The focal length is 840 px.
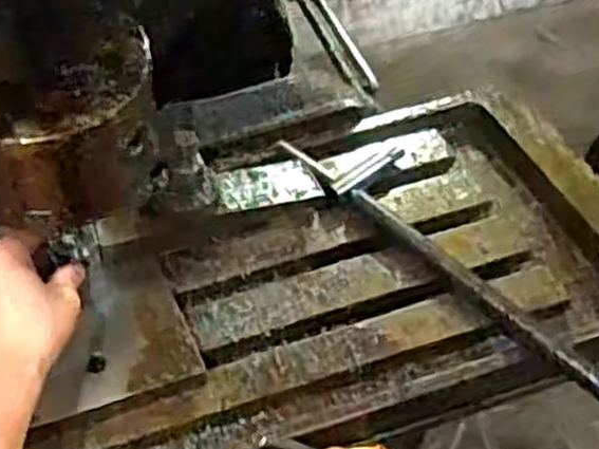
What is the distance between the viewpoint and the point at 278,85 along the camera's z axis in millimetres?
687

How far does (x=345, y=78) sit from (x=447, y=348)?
10.64 inches

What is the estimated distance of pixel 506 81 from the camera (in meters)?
2.163

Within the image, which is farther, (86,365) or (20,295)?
(86,365)

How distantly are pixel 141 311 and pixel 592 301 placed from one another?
0.328m

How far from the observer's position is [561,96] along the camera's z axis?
2323 millimetres

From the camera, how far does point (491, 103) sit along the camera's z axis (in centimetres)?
74.6

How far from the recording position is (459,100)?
0.758 metres

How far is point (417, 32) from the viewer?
86.11 inches

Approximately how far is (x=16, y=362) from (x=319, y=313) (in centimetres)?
21.8

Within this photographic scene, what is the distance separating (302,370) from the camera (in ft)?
1.833

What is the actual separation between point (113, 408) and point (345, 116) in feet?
1.058

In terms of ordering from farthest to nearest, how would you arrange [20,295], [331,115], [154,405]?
[331,115]
[154,405]
[20,295]

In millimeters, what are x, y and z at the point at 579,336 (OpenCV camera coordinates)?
(186, 76, 621)

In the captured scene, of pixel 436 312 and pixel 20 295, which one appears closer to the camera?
pixel 20 295

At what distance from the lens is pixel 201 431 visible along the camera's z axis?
0.541 metres

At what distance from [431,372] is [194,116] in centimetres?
26.4

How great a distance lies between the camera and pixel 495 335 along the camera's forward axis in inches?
23.33

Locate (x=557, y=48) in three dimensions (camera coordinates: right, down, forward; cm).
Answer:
(61.9, -43.7, 222.3)

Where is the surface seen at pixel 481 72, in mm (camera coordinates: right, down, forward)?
(423, -366, 2131)

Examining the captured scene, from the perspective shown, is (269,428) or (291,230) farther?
(291,230)

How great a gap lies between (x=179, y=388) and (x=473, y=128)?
364 mm

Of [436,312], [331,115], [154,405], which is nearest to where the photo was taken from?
[154,405]
